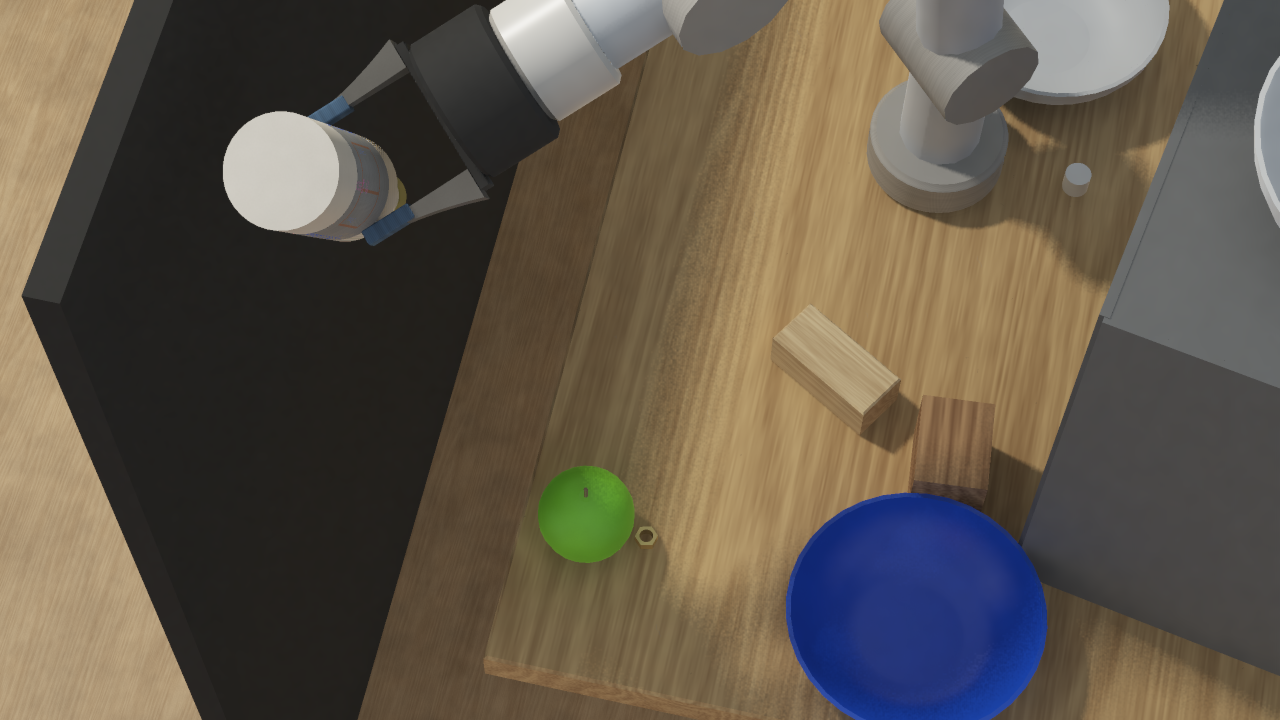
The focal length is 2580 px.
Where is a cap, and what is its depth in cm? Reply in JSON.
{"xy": [1076, 179], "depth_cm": 177.0}
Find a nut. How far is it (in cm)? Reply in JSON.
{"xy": [649, 532], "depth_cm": 166.1}
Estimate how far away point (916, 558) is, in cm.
164.9
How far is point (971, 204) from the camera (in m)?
1.77
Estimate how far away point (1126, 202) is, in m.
1.78
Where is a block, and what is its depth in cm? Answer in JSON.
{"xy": [835, 369], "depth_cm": 168.3}
